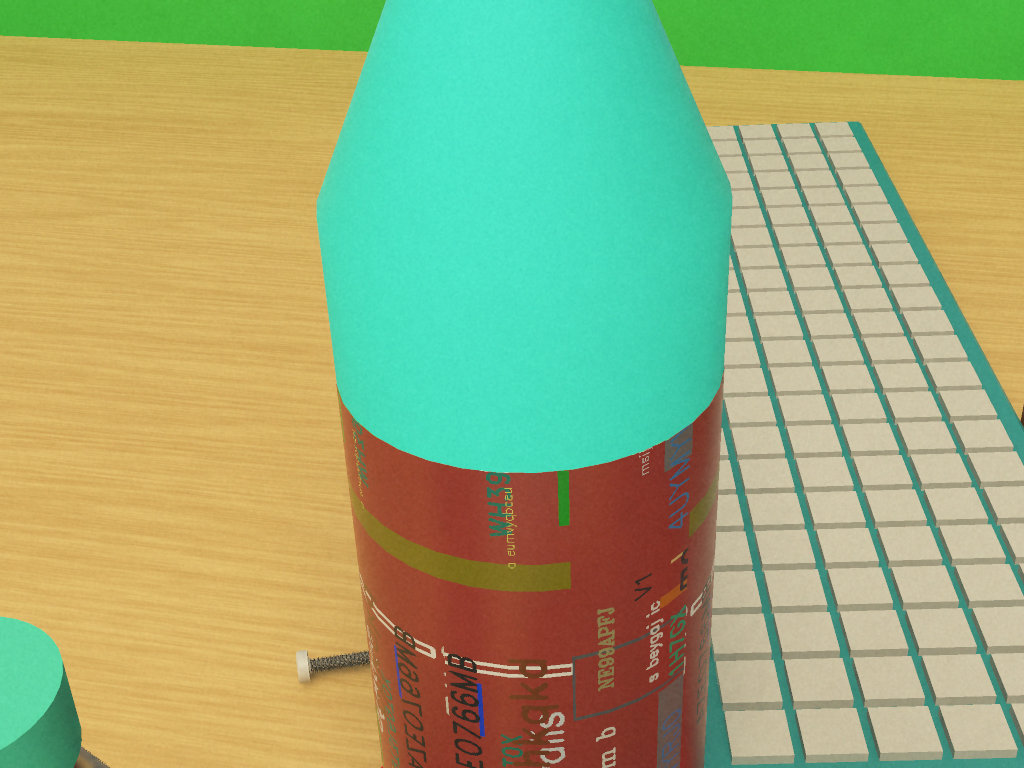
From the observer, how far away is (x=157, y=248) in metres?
0.669

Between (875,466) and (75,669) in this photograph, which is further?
(875,466)

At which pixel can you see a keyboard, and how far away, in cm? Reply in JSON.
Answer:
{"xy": [857, 482], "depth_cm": 47.0}

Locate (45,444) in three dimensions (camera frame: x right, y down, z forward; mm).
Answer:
(-174, 23, 535)

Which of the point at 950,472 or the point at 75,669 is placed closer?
the point at 75,669

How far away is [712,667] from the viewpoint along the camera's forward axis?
0.400 meters

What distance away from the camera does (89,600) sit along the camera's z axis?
0.459m

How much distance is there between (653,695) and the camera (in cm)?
29.0

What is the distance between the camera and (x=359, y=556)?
0.295 meters

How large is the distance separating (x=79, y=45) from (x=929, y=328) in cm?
60.5

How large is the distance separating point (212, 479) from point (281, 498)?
0.096 feet

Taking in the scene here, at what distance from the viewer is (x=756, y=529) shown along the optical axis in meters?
0.449

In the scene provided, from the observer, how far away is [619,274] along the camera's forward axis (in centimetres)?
23.3

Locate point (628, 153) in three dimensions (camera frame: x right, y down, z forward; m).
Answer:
(0.019, -0.037, 0.232)

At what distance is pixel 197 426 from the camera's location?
54.2 cm

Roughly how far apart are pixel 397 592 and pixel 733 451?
229mm

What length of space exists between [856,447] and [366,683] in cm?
18.2
